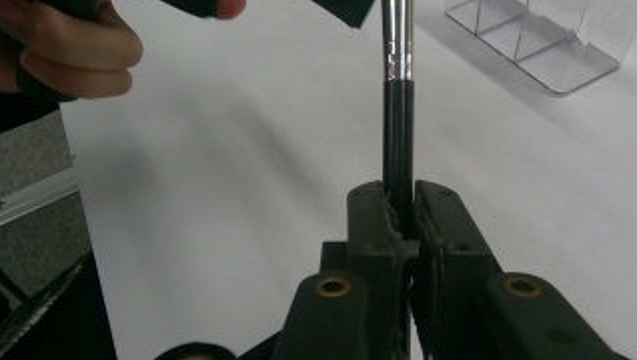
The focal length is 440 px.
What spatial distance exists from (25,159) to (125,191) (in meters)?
1.340

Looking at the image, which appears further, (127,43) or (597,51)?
(597,51)

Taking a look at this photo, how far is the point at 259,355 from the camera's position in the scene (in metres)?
0.066

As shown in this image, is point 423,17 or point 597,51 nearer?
point 597,51

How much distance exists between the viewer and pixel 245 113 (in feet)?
1.000

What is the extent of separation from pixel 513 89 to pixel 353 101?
107 millimetres

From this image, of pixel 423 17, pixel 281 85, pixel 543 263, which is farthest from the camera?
pixel 423 17

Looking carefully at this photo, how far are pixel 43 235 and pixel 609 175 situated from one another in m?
1.308

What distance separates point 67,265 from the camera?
112.2cm

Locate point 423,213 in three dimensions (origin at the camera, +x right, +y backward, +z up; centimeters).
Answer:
(2.2, -9.1, -0.7)

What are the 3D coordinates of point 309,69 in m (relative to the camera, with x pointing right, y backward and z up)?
(-0.006, -0.325, 0.081)

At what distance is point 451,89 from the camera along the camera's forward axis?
29.0 centimetres

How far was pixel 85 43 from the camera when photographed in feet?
0.659

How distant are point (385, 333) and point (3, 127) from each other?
1.540 metres

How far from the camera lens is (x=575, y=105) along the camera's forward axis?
264 mm

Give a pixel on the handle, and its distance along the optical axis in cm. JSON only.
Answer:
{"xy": [395, 151], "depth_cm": 9.1}

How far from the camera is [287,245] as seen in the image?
233 mm

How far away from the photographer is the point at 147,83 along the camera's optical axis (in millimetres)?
341
